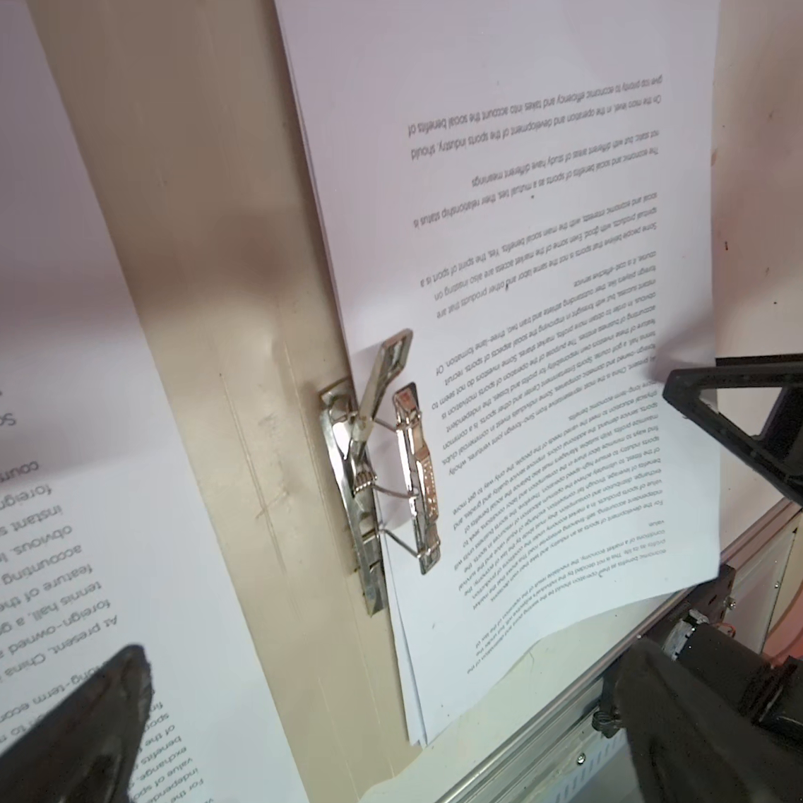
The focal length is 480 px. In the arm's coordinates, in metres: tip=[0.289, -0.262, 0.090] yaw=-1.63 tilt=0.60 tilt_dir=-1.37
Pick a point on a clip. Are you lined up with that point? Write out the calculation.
Clip: pixel (388, 466)
Where the gripper would land if lowered vertically: (242, 506)
Error right in the image ≈ 0.058 m
Error up in the image ≈ -0.001 m
Image right, in the arm's axes = (cos(yaw), sin(yaw)) = (cos(-1.63), sin(-1.63)) = (-0.059, -0.998)
Image up, in the arm's axes = (-sin(yaw), cos(yaw)) = (0.998, -0.059)
Move = error right × image right + error up × image up = 0.058 × (-0.059, -0.998) + (-0.001) × (0.998, -0.059) = (-0.004, -0.058) m
Target = tip + move = (0.289, -0.262) + (-0.004, -0.058) = (0.285, -0.320) m
Distance to move = √((-0.004)² + (-0.058)²) = 0.058 m
Lined up (within 0.02 m)? 0.058 ≥ 0.02, so no
